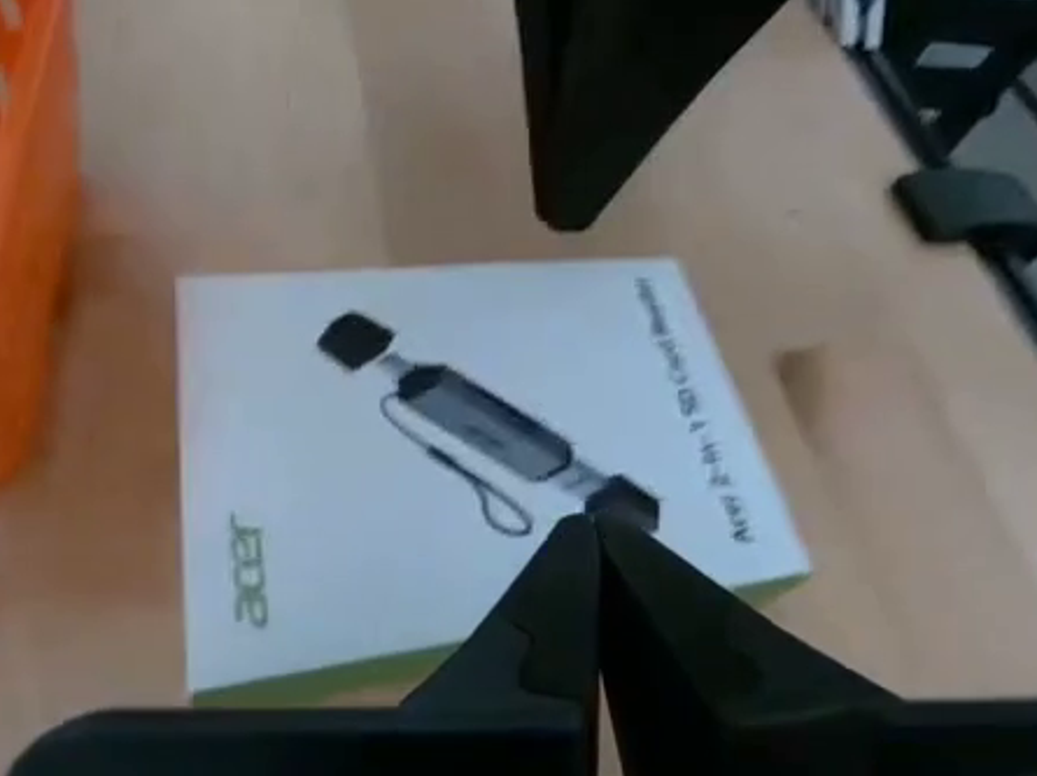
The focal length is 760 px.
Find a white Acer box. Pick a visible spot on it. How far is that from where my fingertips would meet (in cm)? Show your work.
Where the fingertips would meet: at (586, 538), depth: about 11.0 cm
White Acer box: at (429, 408), depth: about 15.2 cm
Forward = object depth - fingertip depth = 15.2 - 11.0 = 4.2 cm
Right of the fingertips: about -2.7 cm
Down from the fingertips: about -1.9 cm
Straight-line distance = sqrt(forward^2 + right^2 + down^2) = sqrt(4.2^2 + (-2.7)^2 + (-1.9)^2) = 5.3 cm
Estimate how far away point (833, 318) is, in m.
0.21
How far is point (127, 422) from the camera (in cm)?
15.2
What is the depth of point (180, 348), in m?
0.15
